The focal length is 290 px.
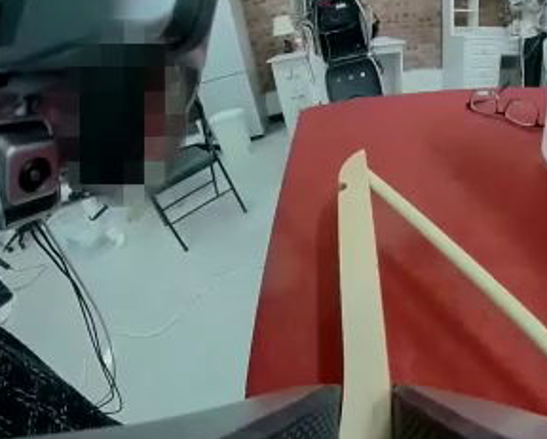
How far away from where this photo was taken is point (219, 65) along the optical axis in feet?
9.227

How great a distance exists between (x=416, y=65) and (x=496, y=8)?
119.8 centimetres

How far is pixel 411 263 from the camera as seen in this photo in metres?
0.199

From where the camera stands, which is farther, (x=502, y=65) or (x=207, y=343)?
(x=502, y=65)

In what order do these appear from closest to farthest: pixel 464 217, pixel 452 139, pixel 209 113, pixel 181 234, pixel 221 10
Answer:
1. pixel 464 217
2. pixel 452 139
3. pixel 181 234
4. pixel 221 10
5. pixel 209 113

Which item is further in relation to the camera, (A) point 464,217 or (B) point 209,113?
(B) point 209,113

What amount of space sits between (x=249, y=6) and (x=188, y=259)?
2.821m

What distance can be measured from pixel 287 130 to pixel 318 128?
9.458 feet

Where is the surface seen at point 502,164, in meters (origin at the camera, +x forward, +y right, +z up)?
(0.260, 0.255, 0.071)

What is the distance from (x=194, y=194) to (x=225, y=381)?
164.7 centimetres

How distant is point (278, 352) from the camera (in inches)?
7.16

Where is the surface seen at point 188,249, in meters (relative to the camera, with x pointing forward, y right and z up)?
(1.894, -0.539, -0.186)

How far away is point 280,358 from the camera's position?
0.178 m

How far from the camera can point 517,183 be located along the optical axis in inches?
8.93

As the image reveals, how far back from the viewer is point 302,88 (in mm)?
2766

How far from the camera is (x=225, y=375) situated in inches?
44.46

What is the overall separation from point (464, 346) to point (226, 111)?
10.138 feet

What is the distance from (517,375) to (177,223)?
226.4 cm

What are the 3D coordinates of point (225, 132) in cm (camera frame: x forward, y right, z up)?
(279.2, -47.2, 81.6)

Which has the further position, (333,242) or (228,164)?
(228,164)

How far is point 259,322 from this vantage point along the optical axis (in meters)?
0.208

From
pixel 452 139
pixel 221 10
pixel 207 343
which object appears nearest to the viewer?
pixel 452 139

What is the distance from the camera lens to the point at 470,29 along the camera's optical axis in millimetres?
2473
